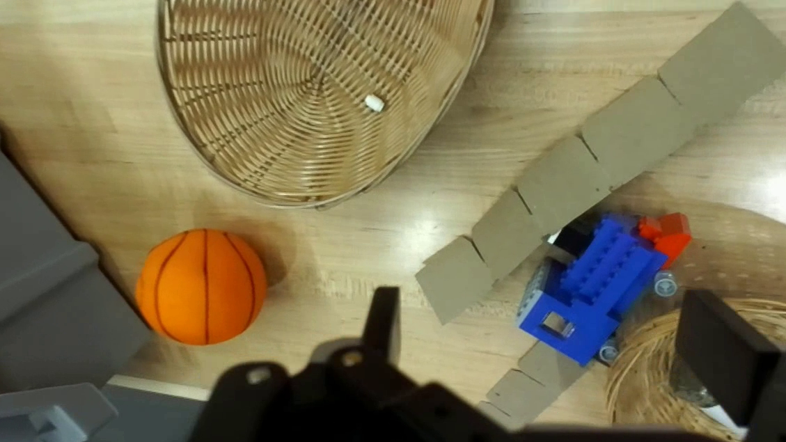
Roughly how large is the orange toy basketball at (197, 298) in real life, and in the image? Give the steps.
Physical span ~ 8.6 cm
Edge pixels: (184, 344), (219, 229)
Apparent span = sqrt((219 - 184)**2 + (344 - 229)**2) = 120 px
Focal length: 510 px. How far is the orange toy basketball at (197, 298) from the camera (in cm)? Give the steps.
Depth = focal length * physical span / apparent span = 510 * 8.6 / 120 = 36.5 cm
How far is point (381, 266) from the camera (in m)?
0.395
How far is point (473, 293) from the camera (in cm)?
35.2
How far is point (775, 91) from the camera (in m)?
0.276
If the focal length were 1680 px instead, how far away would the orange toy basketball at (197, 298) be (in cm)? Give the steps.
Depth = focal length * physical span / apparent span = 1680 * 8.6 / 120 = 120.4 cm
